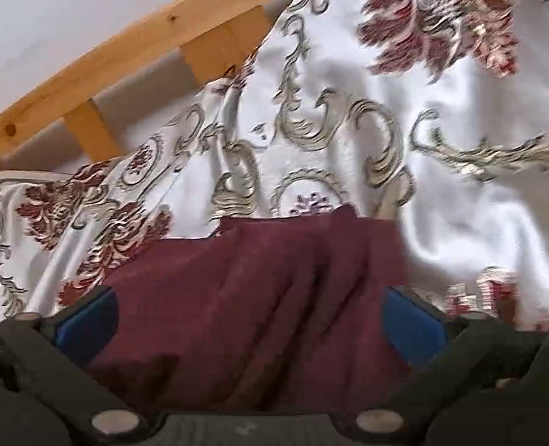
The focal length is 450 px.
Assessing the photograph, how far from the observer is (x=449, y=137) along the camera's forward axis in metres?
0.258

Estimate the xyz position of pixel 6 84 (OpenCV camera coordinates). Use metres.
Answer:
(-0.418, -0.210, 0.588)

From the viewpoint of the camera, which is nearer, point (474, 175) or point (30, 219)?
point (474, 175)

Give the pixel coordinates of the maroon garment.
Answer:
(262, 296)

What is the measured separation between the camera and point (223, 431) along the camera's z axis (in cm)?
5.4

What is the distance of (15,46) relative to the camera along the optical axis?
56.2 centimetres

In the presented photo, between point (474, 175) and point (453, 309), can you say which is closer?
point (453, 309)

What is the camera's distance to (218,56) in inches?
21.43

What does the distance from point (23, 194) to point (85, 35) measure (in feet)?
0.814

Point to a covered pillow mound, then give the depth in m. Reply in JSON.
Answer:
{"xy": [456, 54], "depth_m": 0.283}

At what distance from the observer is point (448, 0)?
300 mm

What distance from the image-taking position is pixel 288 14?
45.6 cm

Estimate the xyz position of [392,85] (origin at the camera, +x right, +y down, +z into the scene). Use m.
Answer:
(0.088, -0.099, 0.312)

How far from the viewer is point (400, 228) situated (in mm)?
250

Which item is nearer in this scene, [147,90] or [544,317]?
[544,317]

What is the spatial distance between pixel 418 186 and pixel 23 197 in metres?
0.538

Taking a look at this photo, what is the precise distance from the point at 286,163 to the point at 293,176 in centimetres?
1.5

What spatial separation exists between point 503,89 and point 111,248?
35.4cm

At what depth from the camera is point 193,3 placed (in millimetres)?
506
